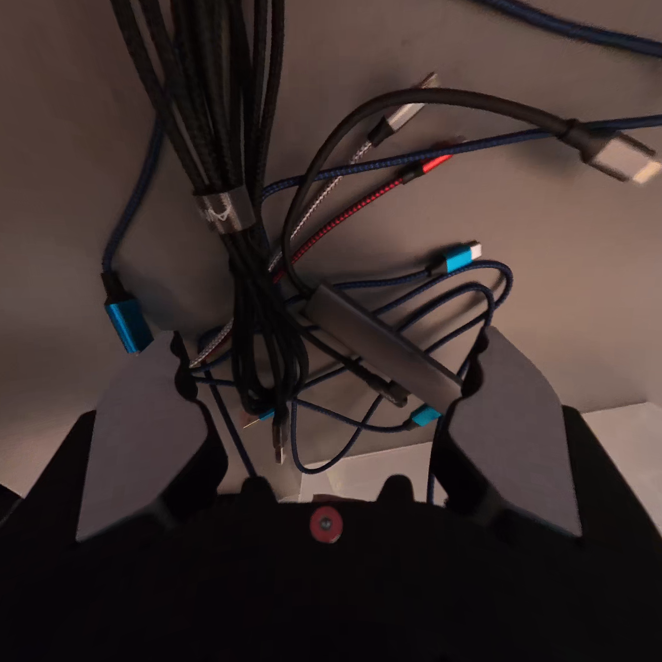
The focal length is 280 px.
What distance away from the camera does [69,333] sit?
0.153 meters

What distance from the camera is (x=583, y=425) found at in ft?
0.239

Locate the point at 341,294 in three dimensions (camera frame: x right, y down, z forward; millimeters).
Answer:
(5, -18, 133)

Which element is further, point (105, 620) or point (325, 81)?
point (325, 81)

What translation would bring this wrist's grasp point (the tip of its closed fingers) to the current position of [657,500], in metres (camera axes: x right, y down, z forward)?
(0.177, 0.099, 0.005)

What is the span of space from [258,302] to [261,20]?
93 mm

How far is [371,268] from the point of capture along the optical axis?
0.146m

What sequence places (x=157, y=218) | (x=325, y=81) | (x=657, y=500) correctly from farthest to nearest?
(x=657, y=500) > (x=157, y=218) > (x=325, y=81)

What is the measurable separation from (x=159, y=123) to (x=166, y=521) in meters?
0.134

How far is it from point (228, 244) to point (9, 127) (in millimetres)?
99

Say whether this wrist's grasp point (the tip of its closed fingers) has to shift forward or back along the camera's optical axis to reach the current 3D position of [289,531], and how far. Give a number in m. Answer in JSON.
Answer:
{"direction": "back", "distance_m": 0.096}

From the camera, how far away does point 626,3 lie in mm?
101

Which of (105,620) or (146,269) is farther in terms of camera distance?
(146,269)

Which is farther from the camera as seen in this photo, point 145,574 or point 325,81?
point 325,81

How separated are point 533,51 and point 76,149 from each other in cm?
18.4

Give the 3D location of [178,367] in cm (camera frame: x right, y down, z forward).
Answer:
(-5.1, 1.2, 9.3)

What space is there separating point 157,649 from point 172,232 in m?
0.139

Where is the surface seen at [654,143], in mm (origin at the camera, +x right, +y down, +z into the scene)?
(143, -83, 123)

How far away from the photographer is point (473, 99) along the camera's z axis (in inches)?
3.83

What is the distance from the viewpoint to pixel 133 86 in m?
0.104

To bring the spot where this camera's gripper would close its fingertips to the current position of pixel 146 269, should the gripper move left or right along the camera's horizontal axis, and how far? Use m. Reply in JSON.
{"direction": "left", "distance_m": 0.091}

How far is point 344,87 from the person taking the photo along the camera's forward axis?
10.8 centimetres

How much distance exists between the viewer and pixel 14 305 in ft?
0.470

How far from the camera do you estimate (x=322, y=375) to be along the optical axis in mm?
174

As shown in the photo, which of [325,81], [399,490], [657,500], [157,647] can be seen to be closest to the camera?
[157,647]

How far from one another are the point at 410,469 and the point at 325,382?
0.299 feet

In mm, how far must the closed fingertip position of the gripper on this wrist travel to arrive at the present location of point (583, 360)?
176
